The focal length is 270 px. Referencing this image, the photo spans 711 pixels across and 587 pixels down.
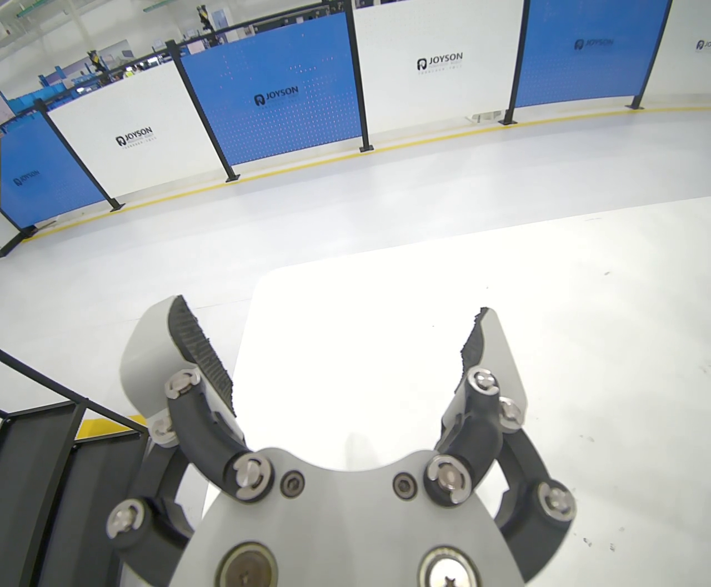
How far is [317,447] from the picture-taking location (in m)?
0.294

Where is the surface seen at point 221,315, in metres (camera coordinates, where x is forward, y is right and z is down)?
(1.524, -0.722, 0.088)

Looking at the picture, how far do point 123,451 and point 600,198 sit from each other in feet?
8.851

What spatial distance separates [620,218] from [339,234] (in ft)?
5.015

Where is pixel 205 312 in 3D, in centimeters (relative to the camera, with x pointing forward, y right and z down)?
(155.9, -83.7, 7.3)

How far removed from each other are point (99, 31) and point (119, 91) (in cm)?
190.8

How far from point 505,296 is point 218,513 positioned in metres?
0.424

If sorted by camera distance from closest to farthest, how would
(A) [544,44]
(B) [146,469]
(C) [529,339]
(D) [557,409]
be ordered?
1. (B) [146,469]
2. (D) [557,409]
3. (C) [529,339]
4. (A) [544,44]

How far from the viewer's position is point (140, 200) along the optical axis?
2.887 m

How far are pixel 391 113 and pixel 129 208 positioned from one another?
3012mm

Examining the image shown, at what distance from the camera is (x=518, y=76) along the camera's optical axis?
2.193m

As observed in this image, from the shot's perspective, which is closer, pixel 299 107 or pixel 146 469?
pixel 146 469

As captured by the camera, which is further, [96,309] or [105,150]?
[105,150]

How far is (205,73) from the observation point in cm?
216.6

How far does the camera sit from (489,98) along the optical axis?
7.610ft

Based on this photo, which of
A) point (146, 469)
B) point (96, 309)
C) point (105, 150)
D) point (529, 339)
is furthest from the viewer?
point (105, 150)

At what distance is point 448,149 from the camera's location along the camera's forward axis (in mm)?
2391

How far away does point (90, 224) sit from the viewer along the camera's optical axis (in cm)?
282.9

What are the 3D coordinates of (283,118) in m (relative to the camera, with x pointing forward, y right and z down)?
(2.449, -0.598, -1.715)

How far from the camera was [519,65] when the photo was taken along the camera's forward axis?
213.4 cm

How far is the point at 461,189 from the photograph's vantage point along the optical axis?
1930 millimetres

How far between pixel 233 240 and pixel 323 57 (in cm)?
169.0

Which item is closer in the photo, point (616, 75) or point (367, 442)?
point (367, 442)
